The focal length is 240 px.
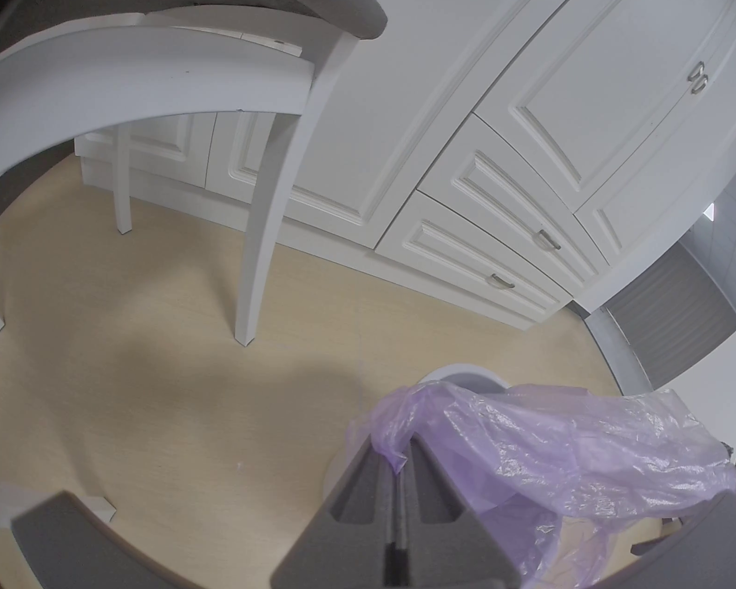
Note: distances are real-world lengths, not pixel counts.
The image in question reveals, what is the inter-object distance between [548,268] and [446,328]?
38.4 centimetres

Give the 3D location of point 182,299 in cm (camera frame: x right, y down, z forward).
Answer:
(-32.8, 0.5, 37.2)

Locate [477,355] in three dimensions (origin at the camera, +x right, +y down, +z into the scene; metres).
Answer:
(0.322, 0.180, 0.653)

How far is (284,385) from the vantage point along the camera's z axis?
36.8 cm

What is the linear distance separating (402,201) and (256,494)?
1.845ft

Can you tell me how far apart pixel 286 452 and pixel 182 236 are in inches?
18.63

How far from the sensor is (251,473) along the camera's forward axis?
0.260 meters

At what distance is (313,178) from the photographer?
1.463ft

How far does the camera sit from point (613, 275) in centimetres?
140.1

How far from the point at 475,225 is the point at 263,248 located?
1.555ft

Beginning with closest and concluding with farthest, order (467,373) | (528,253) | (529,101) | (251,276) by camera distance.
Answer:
(467,373)
(251,276)
(529,101)
(528,253)

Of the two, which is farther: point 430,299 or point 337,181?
point 430,299

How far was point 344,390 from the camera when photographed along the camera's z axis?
410 millimetres

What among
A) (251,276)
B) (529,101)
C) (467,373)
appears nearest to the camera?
(467,373)

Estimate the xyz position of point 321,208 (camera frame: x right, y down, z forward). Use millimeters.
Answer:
(-99, -180, 497)

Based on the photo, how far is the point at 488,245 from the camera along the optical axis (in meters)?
0.570

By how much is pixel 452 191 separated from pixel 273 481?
596mm

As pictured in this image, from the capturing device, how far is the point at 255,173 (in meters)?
0.430

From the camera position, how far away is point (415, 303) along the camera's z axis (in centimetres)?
67.5

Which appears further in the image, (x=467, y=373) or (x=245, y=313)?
(x=245, y=313)

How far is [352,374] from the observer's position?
0.438m

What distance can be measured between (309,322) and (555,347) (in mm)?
1241

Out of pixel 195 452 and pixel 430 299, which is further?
pixel 430 299
